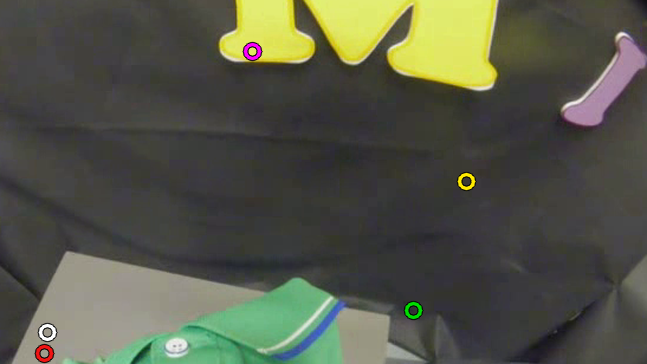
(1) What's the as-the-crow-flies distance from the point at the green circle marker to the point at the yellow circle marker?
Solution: 69.1 cm
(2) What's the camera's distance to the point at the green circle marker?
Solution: 119.6 cm
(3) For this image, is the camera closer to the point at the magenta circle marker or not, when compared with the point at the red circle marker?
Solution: no
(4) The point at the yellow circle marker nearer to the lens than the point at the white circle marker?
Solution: no
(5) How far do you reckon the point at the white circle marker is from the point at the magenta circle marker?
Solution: 45.0 cm
